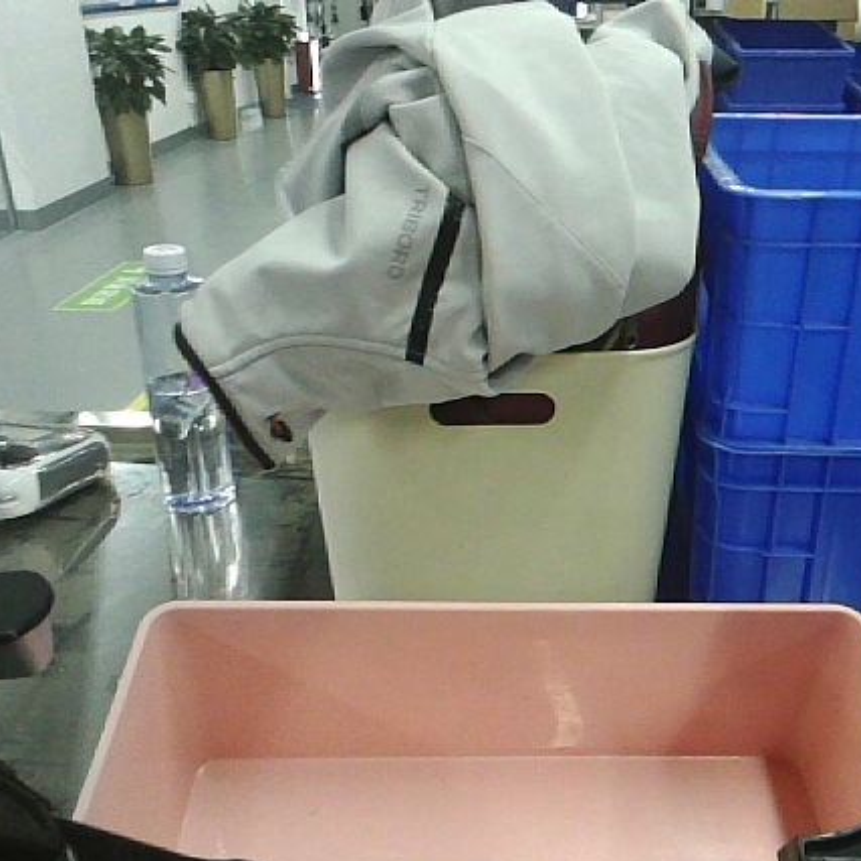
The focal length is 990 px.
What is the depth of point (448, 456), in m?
0.616
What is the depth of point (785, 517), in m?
0.651
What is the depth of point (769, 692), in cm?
48.1
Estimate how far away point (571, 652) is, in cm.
45.7
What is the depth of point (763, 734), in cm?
49.9
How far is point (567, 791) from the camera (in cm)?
48.3
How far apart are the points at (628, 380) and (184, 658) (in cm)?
29.6
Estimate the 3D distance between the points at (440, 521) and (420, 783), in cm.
19.9
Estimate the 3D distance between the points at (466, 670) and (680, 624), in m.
0.101
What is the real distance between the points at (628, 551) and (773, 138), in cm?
40.6
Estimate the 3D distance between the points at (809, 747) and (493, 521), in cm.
24.3
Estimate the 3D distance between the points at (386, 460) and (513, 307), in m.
0.169
